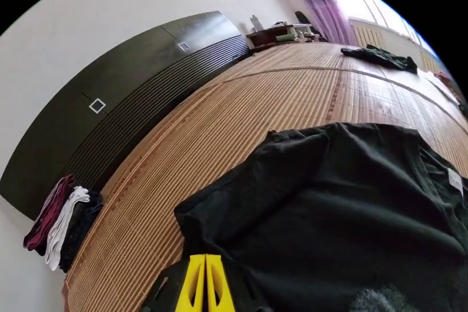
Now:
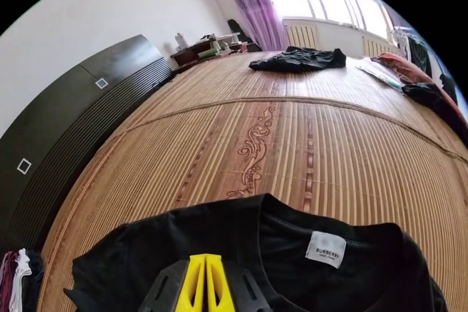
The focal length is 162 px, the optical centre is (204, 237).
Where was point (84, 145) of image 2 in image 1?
[164, 98]
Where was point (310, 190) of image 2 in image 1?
out of view
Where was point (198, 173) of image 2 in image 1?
[342, 105]
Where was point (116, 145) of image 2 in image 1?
[212, 91]
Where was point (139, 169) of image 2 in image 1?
[261, 99]
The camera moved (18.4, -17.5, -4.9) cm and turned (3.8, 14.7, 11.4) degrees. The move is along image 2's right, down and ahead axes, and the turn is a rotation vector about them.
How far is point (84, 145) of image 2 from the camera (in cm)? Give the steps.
In image 1: (164, 98)
Lens distortion: too large to triangulate
Depth ≈ 88.7 cm
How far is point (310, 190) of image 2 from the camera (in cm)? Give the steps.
In image 1: out of view, so can't triangulate
Depth ≈ 21.5 cm
